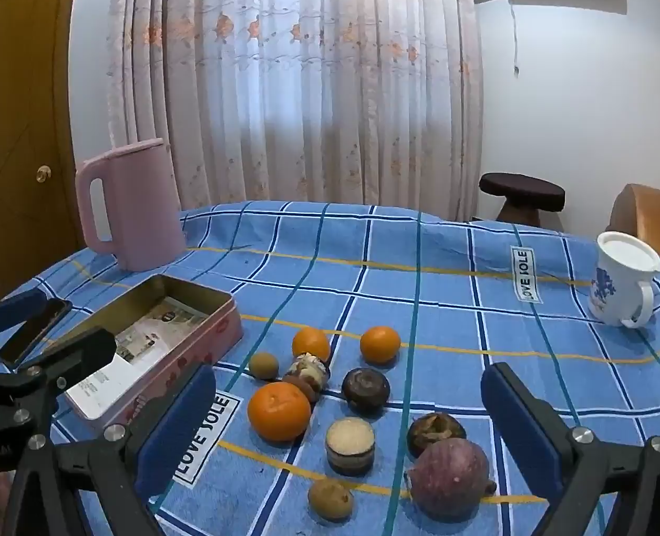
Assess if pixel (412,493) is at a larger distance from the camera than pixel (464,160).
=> no
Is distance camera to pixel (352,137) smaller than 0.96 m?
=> no
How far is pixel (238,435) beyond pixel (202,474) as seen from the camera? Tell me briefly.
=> About 0.04 m further away.
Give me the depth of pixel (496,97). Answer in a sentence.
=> Pixel (496,97) sits about 2.01 m away.
